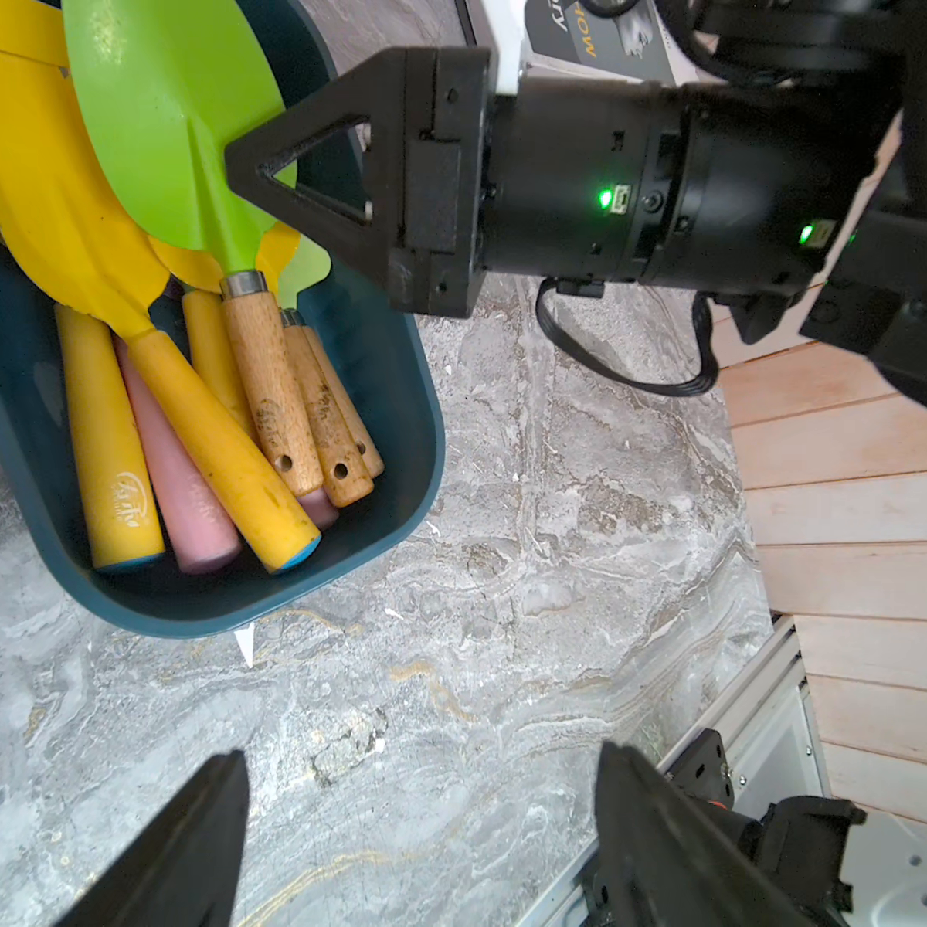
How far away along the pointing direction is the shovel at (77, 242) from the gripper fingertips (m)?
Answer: 0.135 metres ahead.
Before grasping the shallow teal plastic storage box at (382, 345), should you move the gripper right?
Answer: No.
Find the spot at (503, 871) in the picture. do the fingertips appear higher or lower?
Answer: In the picture, the fingertips appear higher than the spot at (503, 871).
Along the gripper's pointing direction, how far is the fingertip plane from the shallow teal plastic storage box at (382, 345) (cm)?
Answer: Still 18.1 centimetres.
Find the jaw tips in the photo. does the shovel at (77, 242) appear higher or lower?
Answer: The shovel at (77, 242) is higher in the photo.
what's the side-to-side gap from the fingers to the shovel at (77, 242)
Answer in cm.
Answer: Best guess: 12.1 centimetres to the left.
